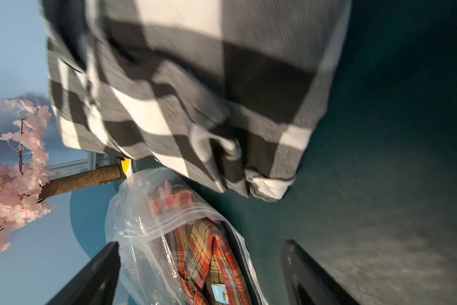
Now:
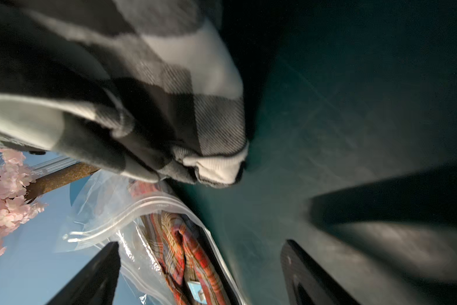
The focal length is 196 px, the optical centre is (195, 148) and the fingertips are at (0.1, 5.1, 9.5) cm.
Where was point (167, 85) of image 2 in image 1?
[267, 137]
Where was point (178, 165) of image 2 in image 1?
[244, 182]
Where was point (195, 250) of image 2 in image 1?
[228, 253]
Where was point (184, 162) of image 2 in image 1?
[253, 180]
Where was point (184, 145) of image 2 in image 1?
[255, 170]
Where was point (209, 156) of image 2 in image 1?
[273, 178]
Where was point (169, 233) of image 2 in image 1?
[200, 241]
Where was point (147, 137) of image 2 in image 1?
[242, 162]
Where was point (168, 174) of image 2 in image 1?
[237, 187]
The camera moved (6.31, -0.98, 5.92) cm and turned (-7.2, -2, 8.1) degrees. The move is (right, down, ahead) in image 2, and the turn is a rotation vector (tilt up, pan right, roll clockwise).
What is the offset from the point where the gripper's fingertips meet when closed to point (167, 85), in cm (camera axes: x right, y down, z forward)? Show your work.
In image 1: (267, 137)
Lens distortion: small
Corrected for the turn = (267, 137) rotated by (7.2, 2, -8.1) degrees = (272, 101)
Parallax in x = 272 - 167 = 105 px
Pixels from centre = 272 - 195 = 77 px
Depth = (focal length * move right - pixels from centre * move ahead) / parallax = (196 * 6.31 - 77 * 5.92) / 105 = (1236.76 - 455.84) / 105 = 780.92 / 105 = 7.4 cm
Right of the camera ≈ -1.0 cm
Down from the camera ≈ -2.2 cm
From the fingertips = (right, down, depth) - fingertips = (-1.0, -2.2, 7.4) - (0.1, 5.1, 9.5) = (-1.1, -7.3, -2.1) cm
Between the fingers? no
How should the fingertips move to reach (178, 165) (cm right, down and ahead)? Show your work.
In image 1: (244, 182)
Lens distortion: small
Corrected for the turn = (244, 182) rotated by (7.2, 2, -8.1) degrees = (253, 150)
Parallax in x = 253 - 178 = 75 px
Pixels from centre = 253 - 195 = 58 px
Depth = (focal length * move right - pixels from centre * move ahead) / parallax = (196 * 6.31 - 58 * 5.92) / 75 = (1236.76 - 343.36) / 75 = 893.4 / 75 = 11.9 cm
Right of the camera = (x - centre x) * depth / focal length = (178 - 195) * 11.9 / 196 = -1.0 cm
Down from the camera = (y - centre y) * depth / focal length = (165 - 148) * 11.9 / 196 = 1.0 cm
From the fingertips = (right, down, depth) - fingertips = (-1.0, 1.0, 11.9) - (0.1, 5.1, 9.5) = (-1.1, -4.1, 2.4) cm
Between the fingers? no
